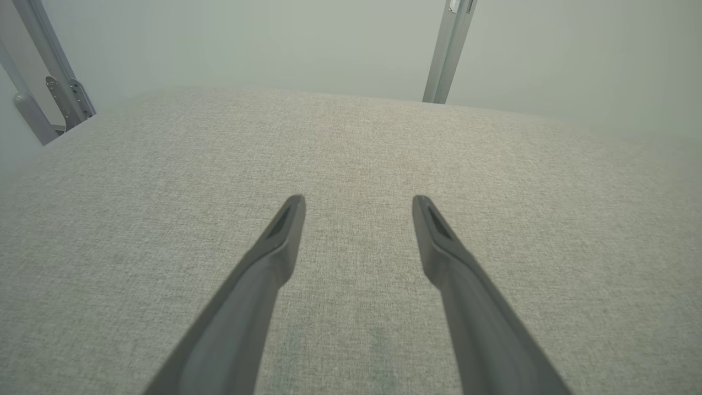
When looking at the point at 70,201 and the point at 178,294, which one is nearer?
the point at 178,294

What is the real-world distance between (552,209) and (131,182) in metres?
0.364

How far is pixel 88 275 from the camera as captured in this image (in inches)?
6.40

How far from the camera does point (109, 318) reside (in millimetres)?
147

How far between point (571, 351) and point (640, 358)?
0.153 ft

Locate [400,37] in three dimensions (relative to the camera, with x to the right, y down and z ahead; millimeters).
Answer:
(117, -379, 621)

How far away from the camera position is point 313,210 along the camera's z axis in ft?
0.700

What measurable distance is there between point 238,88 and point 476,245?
389mm

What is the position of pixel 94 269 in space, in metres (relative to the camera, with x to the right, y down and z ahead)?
(-0.164, 0.046, 0.166)

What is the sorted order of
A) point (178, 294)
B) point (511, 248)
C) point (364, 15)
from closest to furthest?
point (178, 294), point (511, 248), point (364, 15)

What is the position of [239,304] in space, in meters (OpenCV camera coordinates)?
(-0.027, 0.026, 0.065)

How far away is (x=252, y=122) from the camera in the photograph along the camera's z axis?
31.0 cm

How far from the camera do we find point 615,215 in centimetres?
23.5

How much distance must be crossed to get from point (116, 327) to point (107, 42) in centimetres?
83.0

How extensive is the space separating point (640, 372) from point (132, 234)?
335 mm

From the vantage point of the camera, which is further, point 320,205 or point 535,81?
point 535,81

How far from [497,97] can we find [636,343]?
27.80 inches

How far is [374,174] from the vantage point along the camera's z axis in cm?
24.9

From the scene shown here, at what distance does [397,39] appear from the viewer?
625mm

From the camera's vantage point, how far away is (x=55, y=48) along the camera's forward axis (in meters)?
0.623

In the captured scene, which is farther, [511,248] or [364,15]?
[364,15]

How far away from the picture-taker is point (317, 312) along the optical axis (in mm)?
160

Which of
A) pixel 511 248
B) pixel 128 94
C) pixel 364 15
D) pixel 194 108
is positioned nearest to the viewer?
pixel 511 248
